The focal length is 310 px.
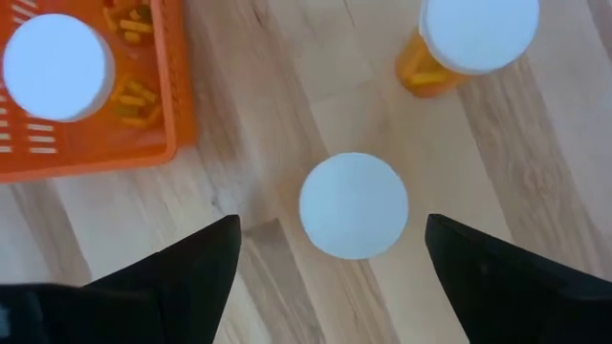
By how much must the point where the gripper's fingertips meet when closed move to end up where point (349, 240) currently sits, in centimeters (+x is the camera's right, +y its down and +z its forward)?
(0.7, 0.8, 1.8)

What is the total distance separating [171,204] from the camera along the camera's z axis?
199mm

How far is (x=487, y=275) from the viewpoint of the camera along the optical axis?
0.244 ft

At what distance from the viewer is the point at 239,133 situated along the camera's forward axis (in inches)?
7.71

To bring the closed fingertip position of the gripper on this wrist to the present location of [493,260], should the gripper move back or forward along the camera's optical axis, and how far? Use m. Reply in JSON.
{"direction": "back", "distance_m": 0.038}

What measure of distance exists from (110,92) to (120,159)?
0.031 metres

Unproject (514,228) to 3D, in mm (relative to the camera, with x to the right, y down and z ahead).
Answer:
(127, 33, 189)

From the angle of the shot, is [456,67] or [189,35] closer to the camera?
[456,67]

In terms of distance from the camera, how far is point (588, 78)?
0.606 feet

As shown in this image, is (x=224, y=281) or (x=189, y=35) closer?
(x=224, y=281)

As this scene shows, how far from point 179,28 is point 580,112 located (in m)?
0.244

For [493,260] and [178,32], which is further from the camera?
[178,32]

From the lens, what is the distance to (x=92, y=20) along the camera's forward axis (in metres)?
0.197

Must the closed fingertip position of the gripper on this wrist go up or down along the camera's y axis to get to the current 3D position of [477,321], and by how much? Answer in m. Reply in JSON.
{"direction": "down", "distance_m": 0.019}

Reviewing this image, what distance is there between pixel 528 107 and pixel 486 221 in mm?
74

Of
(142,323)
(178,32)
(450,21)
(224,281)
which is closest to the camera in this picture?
(142,323)

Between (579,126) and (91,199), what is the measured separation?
0.310m

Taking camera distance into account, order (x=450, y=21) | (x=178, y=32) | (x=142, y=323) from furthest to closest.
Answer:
1. (x=178, y=32)
2. (x=450, y=21)
3. (x=142, y=323)

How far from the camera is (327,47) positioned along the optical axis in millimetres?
192

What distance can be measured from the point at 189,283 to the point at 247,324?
146 mm

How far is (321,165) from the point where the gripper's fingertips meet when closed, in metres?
0.030

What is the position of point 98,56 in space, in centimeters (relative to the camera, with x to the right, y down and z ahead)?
(-8.9, -5.0, 12.9)

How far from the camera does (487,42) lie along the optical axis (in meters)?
0.124

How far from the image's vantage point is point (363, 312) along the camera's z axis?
19.5 centimetres

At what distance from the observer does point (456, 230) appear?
0.088 meters

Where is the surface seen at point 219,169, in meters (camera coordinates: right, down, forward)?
(-0.057, -0.003, 0.197)

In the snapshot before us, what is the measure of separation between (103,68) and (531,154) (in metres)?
0.232
